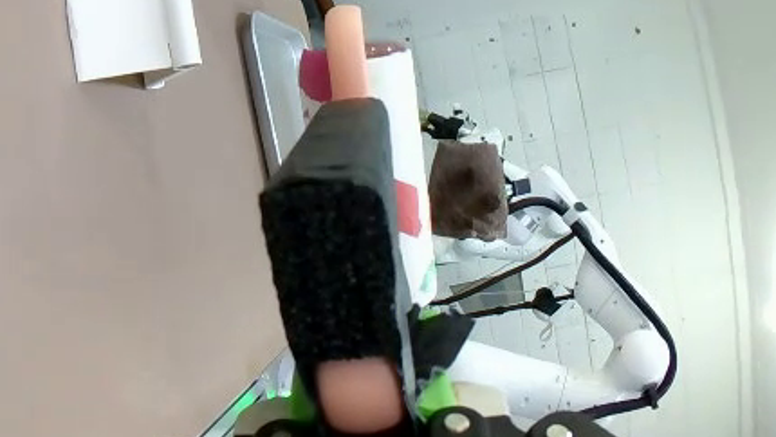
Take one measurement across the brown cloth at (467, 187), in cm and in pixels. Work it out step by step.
Actual size ≈ 14.3 cm
Endpoints: (467, 145), (467, 237)
Size in pixels = 237 − 145 = 92 px
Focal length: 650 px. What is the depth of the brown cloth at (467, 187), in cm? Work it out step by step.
Distance = focal length × actual size ÷ size in pixels = 650 × 14.3 ÷ 92 = 101.0 cm
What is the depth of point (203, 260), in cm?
70.2
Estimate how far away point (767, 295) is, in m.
3.343
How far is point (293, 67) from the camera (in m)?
1.179
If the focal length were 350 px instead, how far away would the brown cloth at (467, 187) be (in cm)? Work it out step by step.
Distance = focal length × actual size ÷ size in pixels = 350 × 14.3 ÷ 92 = 54.4 cm
